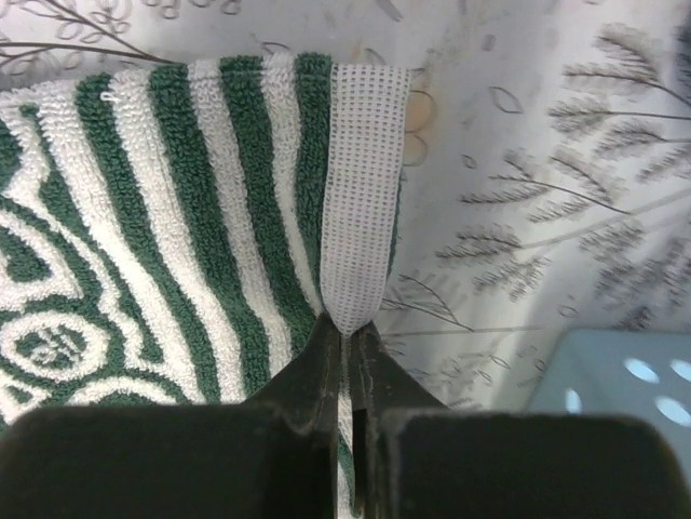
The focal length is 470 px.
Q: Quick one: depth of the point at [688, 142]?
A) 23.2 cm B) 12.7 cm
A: B
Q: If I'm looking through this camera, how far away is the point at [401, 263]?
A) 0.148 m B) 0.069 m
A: A
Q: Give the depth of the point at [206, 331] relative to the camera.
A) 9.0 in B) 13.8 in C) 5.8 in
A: C
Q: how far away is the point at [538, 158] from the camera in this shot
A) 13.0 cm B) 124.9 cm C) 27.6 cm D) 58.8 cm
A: A
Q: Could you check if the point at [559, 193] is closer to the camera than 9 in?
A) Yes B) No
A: A
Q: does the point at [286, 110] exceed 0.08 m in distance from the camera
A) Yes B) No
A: A
